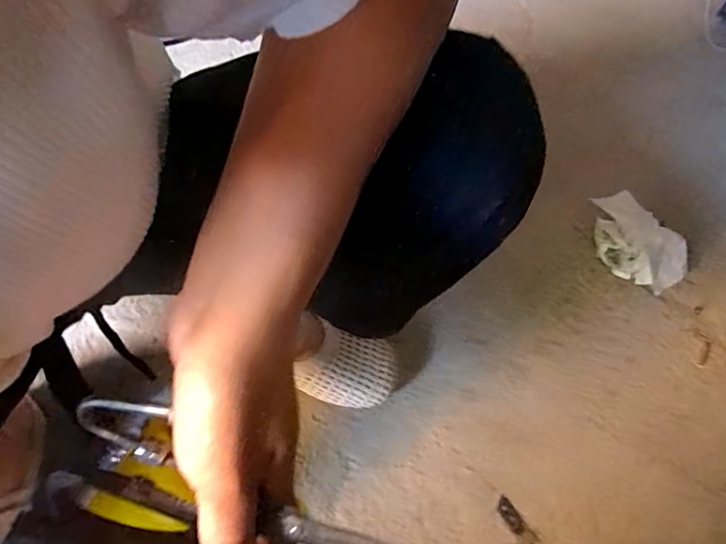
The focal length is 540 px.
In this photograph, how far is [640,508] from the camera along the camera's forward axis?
0.589 meters

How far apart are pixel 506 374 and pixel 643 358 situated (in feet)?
0.607

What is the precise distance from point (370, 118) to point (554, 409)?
1.701 ft

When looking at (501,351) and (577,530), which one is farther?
(501,351)

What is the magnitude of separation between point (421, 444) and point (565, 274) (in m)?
0.315

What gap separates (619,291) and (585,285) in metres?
0.048

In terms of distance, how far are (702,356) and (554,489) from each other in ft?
0.932

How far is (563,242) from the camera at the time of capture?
0.766 meters

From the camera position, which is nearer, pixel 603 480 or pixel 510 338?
pixel 603 480

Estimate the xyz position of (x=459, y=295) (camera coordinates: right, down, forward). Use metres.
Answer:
(0.126, 0.031, 0.702)

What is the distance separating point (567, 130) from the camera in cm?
86.1

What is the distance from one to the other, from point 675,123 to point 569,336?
0.506 m

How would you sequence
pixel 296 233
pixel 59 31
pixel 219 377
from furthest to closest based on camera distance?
1. pixel 296 233
2. pixel 219 377
3. pixel 59 31

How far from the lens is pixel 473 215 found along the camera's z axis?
353mm

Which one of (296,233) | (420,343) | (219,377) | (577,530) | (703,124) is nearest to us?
(219,377)

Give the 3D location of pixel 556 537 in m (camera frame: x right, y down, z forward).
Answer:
(0.203, 0.278, 0.562)

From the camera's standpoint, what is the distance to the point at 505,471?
592 mm

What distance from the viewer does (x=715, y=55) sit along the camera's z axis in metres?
1.052

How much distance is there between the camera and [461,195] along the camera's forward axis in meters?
0.350

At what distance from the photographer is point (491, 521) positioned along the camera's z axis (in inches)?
22.18

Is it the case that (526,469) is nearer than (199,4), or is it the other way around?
(199,4)

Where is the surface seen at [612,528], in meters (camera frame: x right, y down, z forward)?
(0.266, 0.274, 0.574)

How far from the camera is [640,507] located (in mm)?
589
